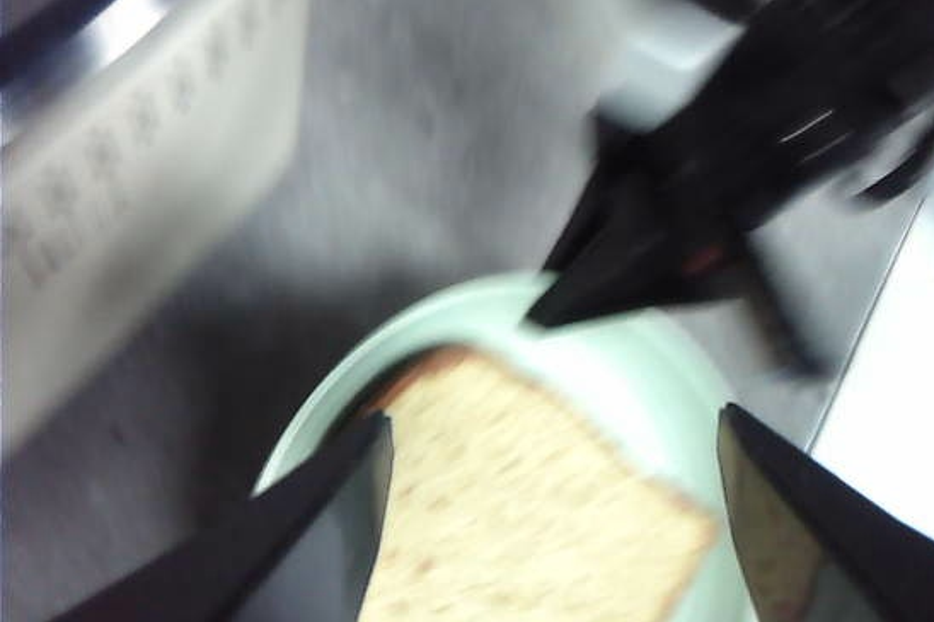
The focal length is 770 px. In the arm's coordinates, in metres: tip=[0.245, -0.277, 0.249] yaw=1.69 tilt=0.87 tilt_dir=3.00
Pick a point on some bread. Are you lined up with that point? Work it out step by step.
Bread: pixel (529, 517)
Going straight down, the gripper lands at: (442, 525)
Gap right in the picture: about 0.027 m
Gap up in the picture: about 0.004 m
Picture right, in the arm's axes = (cos(yaw), sin(yaw)) = (cos(1.69), sin(1.69)) = (-0.119, 0.993)
Picture up, in the arm's axes = (-sin(yaw), cos(yaw)) = (-0.993, -0.119)
Move = gap right * picture right + gap up * picture up = 0.027 * (-0.119, 0.993) + 0.004 * (-0.993, -0.119) = (-0.007, 0.026) m
Goal = tip + move = (0.245, -0.277) + (-0.007, 0.026) = (0.238, -0.251) m
Length of the move = sqrt((-0.007)^2 + 0.026^2) = 0.027 m
Lined up (within 0.02 m)? 0.027 >= 0.02, so no
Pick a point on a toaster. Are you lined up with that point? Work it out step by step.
Toaster: pixel (138, 174)
Going straight down, the gripper lands at: (442, 525)
Gap right in the picture: about -0.094 m
Gap up in the picture: about 0.086 m
Picture right, in the arm's axes = (cos(yaw), sin(yaw)) = (cos(1.69), sin(1.69)) = (-0.119, 0.993)
Picture up, in the arm's axes = (-sin(yaw), cos(yaw)) = (-0.993, -0.119)
Move = gap right * picture right + gap up * picture up = -0.094 * (-0.119, 0.993) + 0.086 * (-0.993, -0.119) = (-0.074, -0.104) m
Goal = tip + move = (0.245, -0.277) + (-0.074, -0.104) = (0.171, -0.381) m
Length of the move = sqrt((-0.074)^2 + (-0.104)^2) = 0.128 m
Lined up (within 0.02 m)? 0.128 >= 0.02, so no
